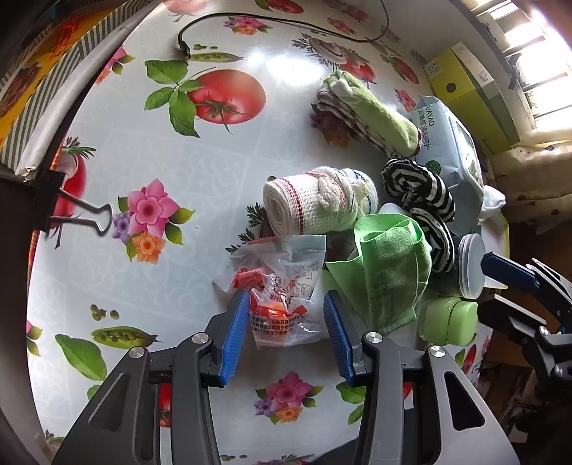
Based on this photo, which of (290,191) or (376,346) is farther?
(290,191)

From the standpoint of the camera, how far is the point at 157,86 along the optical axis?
0.434ft

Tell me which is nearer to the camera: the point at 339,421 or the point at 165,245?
the point at 165,245

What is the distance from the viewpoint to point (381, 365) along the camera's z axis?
0.197 ft

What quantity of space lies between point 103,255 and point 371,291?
0.594ft

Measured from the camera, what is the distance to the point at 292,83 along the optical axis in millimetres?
176

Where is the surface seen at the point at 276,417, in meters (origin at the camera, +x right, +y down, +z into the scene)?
(-0.007, 0.154, 0.145)

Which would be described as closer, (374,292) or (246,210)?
(374,292)

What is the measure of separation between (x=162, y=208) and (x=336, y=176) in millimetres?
118

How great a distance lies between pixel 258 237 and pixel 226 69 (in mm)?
161

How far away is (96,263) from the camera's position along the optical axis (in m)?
0.113

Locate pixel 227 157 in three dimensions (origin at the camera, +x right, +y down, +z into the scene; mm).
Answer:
(-43, -61, 151)

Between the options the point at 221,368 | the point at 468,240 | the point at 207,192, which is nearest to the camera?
the point at 221,368

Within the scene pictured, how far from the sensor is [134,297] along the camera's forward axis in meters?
0.122

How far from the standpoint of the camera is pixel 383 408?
43 millimetres

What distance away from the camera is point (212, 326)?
0.286 feet

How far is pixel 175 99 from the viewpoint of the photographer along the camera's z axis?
0.138 m

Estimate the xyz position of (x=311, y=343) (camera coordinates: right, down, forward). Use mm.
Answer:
(22, 83, 161)

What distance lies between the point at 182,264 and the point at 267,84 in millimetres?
172

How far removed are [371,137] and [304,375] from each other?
0.733 feet

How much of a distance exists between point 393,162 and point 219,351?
184 mm

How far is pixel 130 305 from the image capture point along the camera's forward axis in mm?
120

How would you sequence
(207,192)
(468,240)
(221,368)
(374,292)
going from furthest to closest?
(468,240)
(207,192)
(374,292)
(221,368)
